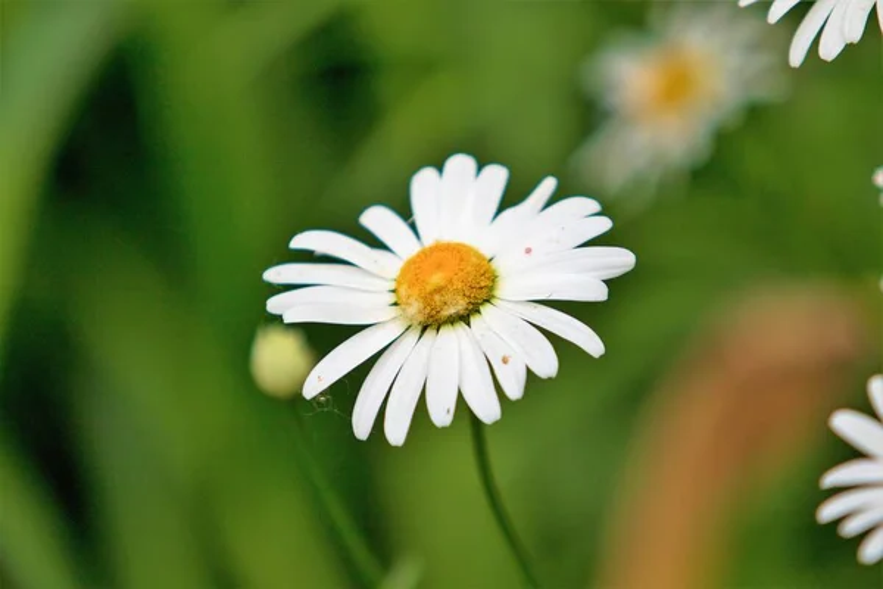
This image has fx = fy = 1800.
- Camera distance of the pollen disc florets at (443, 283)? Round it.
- 22 cm.
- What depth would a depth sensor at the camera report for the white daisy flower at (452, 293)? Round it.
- 22 cm.
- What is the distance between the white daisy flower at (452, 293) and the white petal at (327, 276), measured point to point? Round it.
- 2 cm.
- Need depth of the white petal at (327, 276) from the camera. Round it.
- 23 cm.
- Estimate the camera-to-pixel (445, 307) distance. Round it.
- 22 cm.
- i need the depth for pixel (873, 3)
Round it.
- 21 cm.
